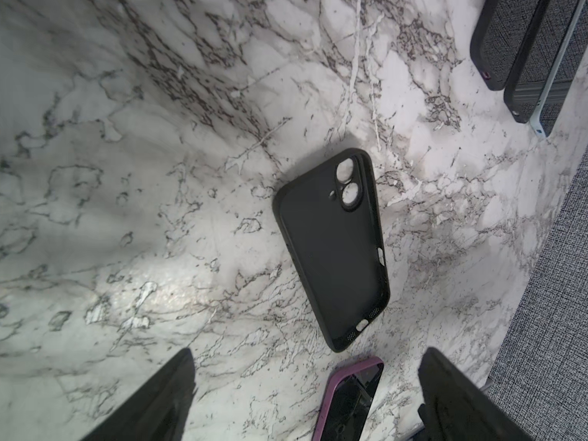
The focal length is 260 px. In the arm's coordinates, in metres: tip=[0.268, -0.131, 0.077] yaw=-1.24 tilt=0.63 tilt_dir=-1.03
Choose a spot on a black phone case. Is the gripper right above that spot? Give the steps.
Black phone case: at (331, 234)
Spot straight below the gripper: (230, 274)
Error right in the picture ≈ 0.077 m
Error up in the picture ≈ 0.005 m
Picture right, in the arm's axes = (cos(yaw), sin(yaw)) = (cos(-1.24), sin(-1.24)) = (0.325, -0.946)
Picture up, in the arm's axes = (-sin(yaw), cos(yaw)) = (0.946, 0.325)
Move = error right · picture right + error up · picture up = 0.077 · (0.325, -0.946) + 0.005 · (0.946, 0.325) = (0.030, -0.071) m
New position = tip + move = (0.268, -0.131) + (0.030, -0.071) = (0.298, -0.202) m
Length of the move = √(0.030² + (-0.071)²) = 0.077 m
Lined up (within 0.02 m)? 0.077 ≥ 0.02, so no
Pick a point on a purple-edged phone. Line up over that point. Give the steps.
Purple-edged phone: at (354, 381)
Spot straight below the gripper: (230, 274)
Error right in the picture ≈ 0.106 m
Error up in the picture ≈ -0.143 m
Picture right, in the arm's axes = (cos(yaw), sin(yaw)) = (cos(-1.24), sin(-1.24)) = (0.325, -0.946)
Picture up, in the arm's axes = (-sin(yaw), cos(yaw)) = (0.946, 0.325)
Move = error right · picture right + error up · picture up = 0.106 · (0.325, -0.946) + (-0.143) · (0.946, 0.325) = (-0.101, -0.147) m
New position = tip + move = (0.268, -0.131) + (-0.101, -0.147) = (0.167, -0.278) m
Length of the move = √((-0.101)² + (-0.147)²) = 0.178 m
Already lined up (within 0.02 m)? 0.178 ≥ 0.02, so no
